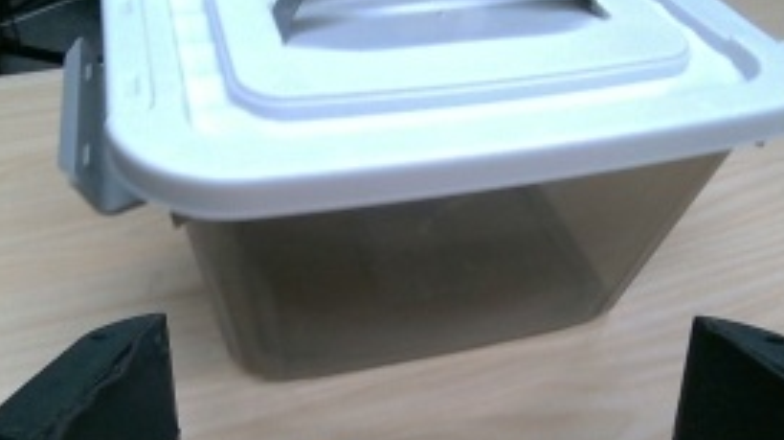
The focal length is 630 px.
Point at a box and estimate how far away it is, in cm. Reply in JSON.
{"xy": [426, 145], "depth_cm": 17.4}
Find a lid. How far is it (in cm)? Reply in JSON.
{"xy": [426, 84], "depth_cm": 19.1}
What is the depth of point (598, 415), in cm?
28.0
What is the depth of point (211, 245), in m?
0.207
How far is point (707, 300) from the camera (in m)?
0.327
